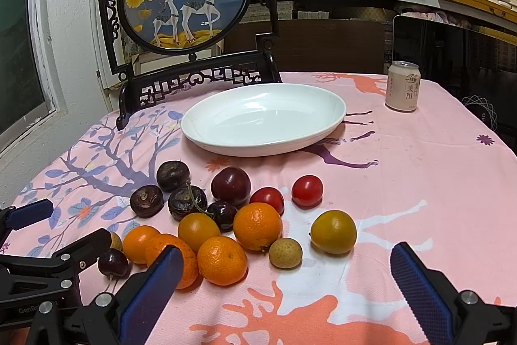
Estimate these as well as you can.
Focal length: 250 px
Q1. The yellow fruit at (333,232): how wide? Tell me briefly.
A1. The width of the yellow fruit at (333,232) is 3.6 cm.

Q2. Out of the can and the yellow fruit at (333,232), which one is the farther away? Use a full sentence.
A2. Between the can and the yellow fruit at (333,232), the greater distance from the camera belongs to the can.

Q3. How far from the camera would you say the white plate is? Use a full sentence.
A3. The range from the camera to the white plate is 41.4 cm.

